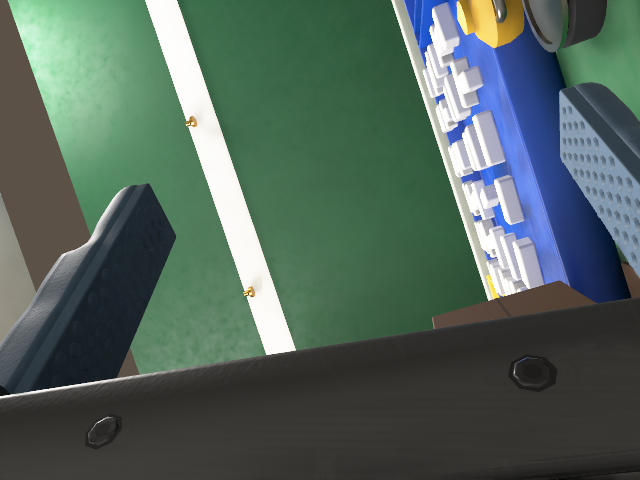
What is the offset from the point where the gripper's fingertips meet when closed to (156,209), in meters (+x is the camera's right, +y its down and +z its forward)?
(-0.054, 0.011, 0.004)

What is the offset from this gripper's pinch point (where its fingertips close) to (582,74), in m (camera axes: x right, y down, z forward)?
(0.245, -0.140, 0.378)

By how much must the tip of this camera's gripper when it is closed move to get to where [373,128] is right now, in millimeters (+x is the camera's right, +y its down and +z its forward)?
(222, -459, 2203)

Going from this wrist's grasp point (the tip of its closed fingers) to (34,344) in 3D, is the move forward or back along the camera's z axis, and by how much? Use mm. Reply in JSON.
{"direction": "back", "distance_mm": 45}

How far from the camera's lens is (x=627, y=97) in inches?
17.67

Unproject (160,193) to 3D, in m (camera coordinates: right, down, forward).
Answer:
(-0.738, -0.215, 2.538)

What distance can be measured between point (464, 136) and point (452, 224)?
1.51 meters

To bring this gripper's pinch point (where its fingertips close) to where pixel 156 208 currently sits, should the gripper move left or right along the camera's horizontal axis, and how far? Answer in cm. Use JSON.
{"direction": "left", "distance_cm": 5.4}

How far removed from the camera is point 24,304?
2.83 metres

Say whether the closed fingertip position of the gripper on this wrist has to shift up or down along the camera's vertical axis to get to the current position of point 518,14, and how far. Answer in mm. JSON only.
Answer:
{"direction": "up", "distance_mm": 168}

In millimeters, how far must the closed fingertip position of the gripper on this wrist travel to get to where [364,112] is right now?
2273

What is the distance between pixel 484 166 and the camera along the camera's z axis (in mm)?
817

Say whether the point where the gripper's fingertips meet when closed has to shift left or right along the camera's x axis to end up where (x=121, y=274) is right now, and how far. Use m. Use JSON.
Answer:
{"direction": "left", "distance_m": 0.056}

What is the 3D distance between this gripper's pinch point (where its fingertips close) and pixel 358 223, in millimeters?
2259

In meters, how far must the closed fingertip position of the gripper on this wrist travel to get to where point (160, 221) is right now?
0.06

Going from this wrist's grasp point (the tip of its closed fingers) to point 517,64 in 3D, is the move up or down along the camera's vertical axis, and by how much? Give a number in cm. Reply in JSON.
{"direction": "up", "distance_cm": 16.8}

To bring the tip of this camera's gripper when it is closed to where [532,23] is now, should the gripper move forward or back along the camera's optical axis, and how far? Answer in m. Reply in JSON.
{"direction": "forward", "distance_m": 0.367}

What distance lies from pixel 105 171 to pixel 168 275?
0.57m

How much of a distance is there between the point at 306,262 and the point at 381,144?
0.61 m

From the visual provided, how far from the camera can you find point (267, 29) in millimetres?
2386
